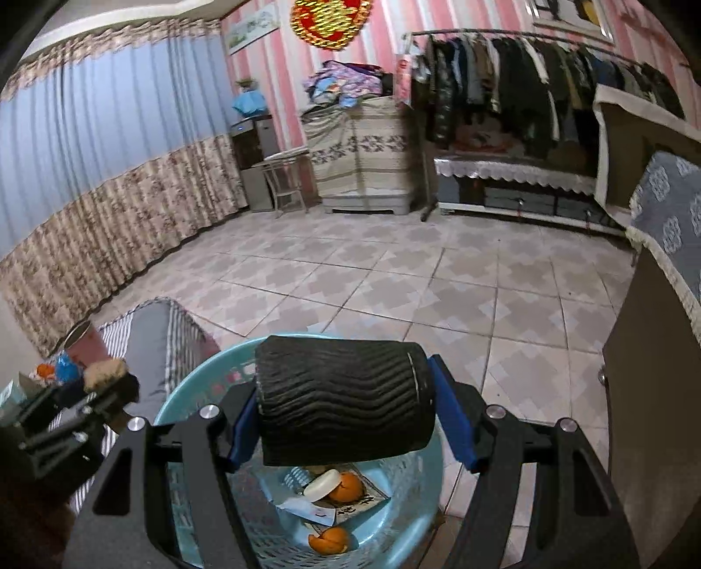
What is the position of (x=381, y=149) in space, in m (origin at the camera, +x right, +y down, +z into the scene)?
(0.204, -0.941, 1.658)

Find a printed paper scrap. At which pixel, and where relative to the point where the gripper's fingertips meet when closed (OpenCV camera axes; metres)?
[350,507], offset (-0.002, 0.257, 0.142)

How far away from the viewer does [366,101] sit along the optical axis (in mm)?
1485

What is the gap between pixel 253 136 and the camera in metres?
2.285

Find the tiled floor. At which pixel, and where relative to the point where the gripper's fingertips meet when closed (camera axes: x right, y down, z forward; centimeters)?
(394, 280), offset (19.6, -6.9, 109.6)

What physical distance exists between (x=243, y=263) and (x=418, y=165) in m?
1.435

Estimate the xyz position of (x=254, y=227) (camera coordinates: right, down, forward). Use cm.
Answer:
(-87.0, -54.2, 228.7)

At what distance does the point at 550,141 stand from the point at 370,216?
1372 millimetres

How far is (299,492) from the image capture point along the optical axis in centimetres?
30.0

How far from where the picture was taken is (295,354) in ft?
0.301

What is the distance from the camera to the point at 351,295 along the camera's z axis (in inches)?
46.61

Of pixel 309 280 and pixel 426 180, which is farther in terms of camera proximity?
pixel 426 180

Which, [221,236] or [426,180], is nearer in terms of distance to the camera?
[426,180]

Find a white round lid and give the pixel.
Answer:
(322, 485)

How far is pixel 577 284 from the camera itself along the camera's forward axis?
94.0 centimetres

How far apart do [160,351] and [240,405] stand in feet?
1.116

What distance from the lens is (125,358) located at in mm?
300

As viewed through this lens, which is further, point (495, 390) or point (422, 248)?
point (422, 248)

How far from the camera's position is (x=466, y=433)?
66 mm

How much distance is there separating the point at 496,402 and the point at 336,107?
1917mm
